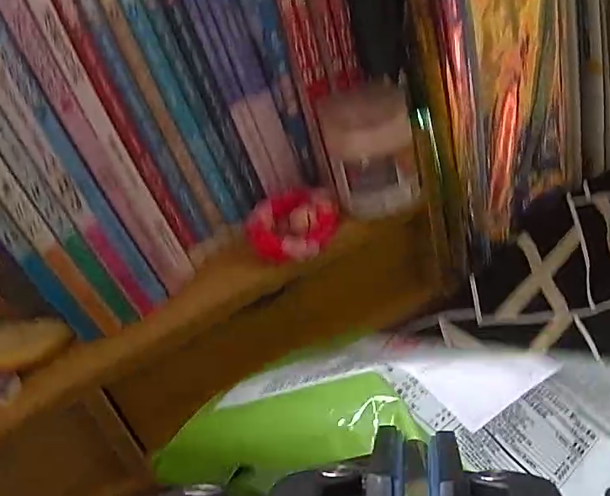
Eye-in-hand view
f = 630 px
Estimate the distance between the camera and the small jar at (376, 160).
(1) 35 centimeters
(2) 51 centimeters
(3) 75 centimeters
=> (1) 35 centimeters
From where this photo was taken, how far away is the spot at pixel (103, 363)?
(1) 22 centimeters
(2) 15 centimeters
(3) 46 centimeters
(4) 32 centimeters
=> (4) 32 centimeters
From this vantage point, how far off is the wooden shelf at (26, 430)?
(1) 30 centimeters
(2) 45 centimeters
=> (1) 30 centimeters
